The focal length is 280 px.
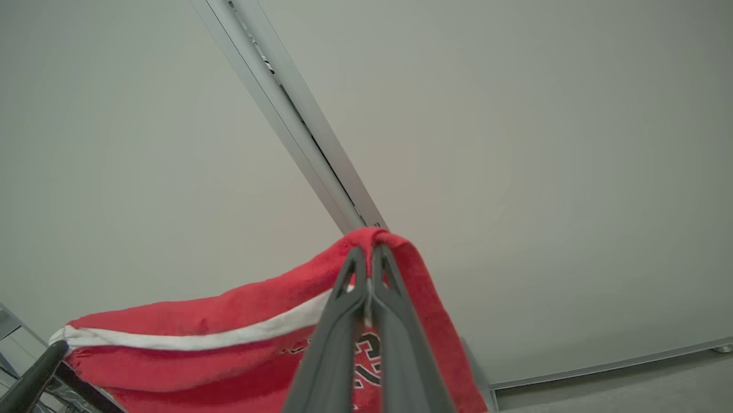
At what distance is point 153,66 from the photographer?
387mm

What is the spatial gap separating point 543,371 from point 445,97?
474mm

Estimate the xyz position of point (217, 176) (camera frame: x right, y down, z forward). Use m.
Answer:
(-0.227, -0.044, 0.434)

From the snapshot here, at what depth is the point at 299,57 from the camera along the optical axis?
35.6cm

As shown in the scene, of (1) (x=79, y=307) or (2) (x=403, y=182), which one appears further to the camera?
(1) (x=79, y=307)

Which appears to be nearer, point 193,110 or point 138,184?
point 193,110

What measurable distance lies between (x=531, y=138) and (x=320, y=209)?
294 mm

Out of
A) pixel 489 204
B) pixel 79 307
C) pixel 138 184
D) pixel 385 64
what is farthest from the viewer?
pixel 79 307

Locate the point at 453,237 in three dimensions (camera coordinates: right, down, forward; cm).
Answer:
(12.7, 4.6, 40.5)

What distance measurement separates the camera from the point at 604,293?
0.393m

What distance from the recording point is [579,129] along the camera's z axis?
0.324 meters

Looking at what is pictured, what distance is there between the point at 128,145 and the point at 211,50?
0.713ft

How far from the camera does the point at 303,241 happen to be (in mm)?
449

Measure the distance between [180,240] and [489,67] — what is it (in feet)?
1.777

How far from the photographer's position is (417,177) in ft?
1.257

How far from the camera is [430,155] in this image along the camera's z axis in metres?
0.369

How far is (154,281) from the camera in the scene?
0.538 meters

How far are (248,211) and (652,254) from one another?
0.576 meters

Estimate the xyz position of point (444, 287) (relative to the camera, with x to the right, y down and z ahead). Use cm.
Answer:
(12.4, 12.7, 43.9)

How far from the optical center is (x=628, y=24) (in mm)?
277

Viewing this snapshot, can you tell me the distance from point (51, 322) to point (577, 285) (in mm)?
1110

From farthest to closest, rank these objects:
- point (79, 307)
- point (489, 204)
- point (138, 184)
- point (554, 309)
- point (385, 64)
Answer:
point (79, 307) > point (138, 184) > point (554, 309) > point (489, 204) > point (385, 64)

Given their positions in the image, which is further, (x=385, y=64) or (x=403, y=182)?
(x=403, y=182)
